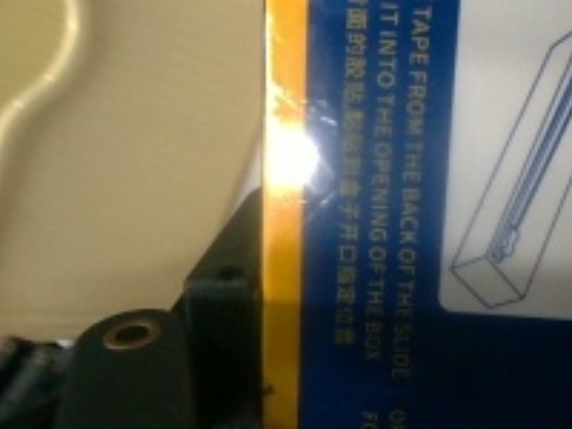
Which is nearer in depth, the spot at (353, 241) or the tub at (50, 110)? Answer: The closer one is the spot at (353, 241).
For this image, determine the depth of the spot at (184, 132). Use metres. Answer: About 0.404 m.
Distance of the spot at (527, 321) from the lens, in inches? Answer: 2.6 in, roughly.
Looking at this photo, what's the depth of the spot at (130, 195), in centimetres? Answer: 40.0 cm.
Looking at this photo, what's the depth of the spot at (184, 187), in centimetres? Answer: I'd estimate 41.9 cm.
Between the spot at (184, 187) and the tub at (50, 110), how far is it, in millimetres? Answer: Somewhere around 94 mm.
